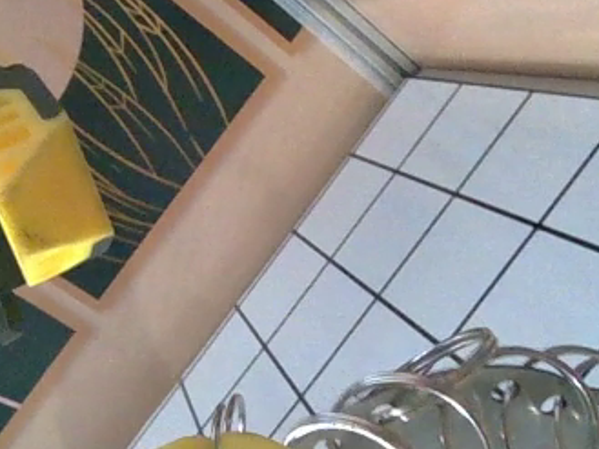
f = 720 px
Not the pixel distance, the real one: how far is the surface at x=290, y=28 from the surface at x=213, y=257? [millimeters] roughly 266 mm
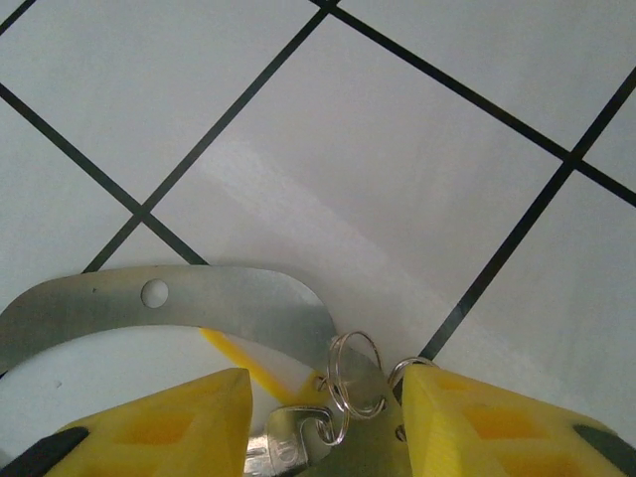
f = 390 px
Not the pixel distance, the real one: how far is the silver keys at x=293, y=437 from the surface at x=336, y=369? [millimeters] roughly 23 mm
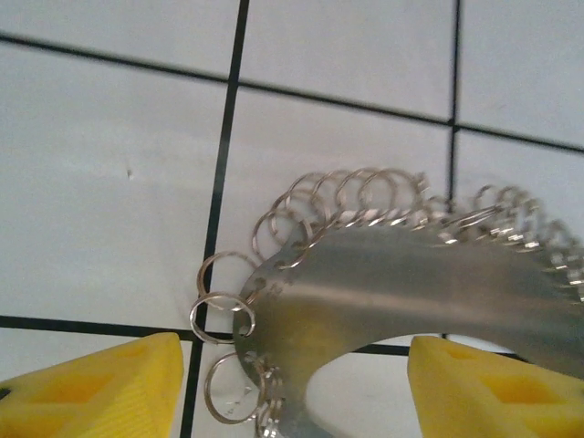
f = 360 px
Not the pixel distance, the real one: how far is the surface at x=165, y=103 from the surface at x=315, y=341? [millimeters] roughly 109 mm
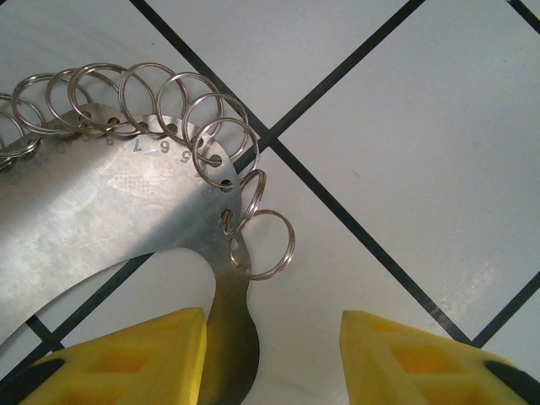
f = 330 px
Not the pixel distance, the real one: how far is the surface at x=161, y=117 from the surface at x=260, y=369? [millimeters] roughly 91 mm
